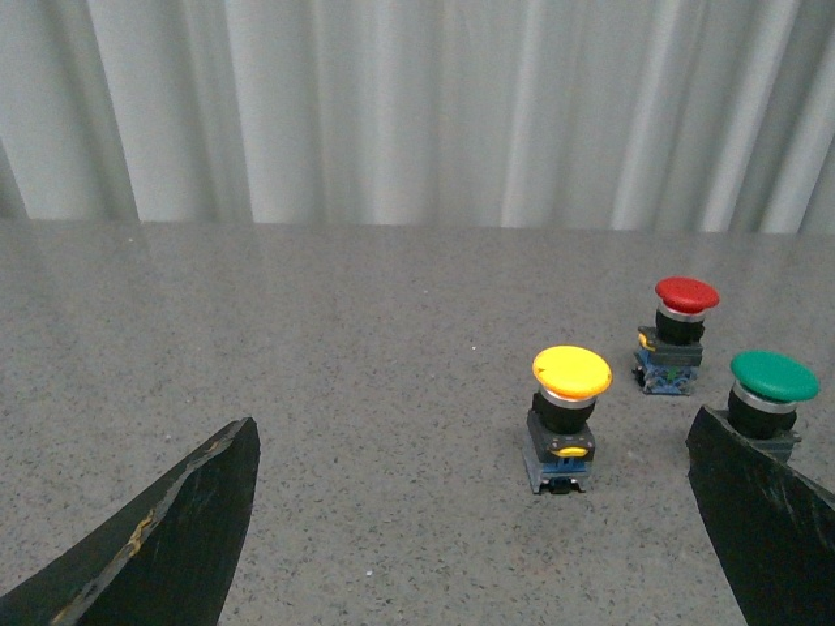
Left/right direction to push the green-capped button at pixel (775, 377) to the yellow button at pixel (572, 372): left.
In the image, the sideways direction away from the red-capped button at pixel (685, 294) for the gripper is left.
